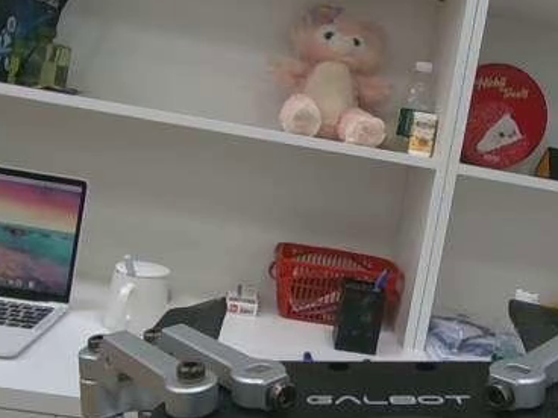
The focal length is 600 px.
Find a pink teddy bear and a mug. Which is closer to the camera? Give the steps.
Pink teddy bear: at (334, 82), depth ~ 113.5 cm
Mug: at (138, 283), depth ~ 89.4 cm
Comparison: 89.4 < 113.5
Closer to the camera: mug
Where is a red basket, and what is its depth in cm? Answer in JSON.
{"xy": [307, 271], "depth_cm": 109.2}
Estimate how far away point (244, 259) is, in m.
1.267
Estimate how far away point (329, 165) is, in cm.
126.9
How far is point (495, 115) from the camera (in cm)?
121.6
